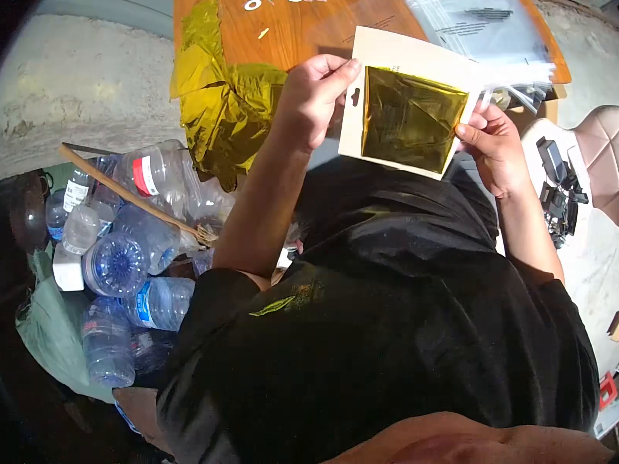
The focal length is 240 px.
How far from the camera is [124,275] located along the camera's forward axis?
640mm

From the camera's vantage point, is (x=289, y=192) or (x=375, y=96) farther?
(x=289, y=192)

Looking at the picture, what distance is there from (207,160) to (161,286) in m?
0.683

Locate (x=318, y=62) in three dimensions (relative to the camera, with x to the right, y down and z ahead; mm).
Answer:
(6, -206, 236)

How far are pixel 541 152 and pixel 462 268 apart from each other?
0.618m

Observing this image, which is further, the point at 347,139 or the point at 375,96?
the point at 347,139

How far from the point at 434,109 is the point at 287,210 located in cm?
24.3

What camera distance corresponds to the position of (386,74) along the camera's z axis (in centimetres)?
22.3

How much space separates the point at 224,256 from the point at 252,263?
0.153 ft

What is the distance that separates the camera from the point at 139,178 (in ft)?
2.651

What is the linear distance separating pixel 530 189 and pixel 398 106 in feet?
0.714

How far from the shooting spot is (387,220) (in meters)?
0.285

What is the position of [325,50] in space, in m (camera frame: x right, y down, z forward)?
(0.020, -0.316, 0.324)

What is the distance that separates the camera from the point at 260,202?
0.306 m

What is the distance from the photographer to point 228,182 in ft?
1.485

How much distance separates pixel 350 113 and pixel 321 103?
66mm

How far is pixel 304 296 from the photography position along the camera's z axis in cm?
22.9

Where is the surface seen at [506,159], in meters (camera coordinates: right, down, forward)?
(0.242, -0.089, 0.208)

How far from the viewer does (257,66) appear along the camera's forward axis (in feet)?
1.202

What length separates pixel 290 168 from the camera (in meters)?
0.290

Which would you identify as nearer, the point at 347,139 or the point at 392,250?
the point at 392,250
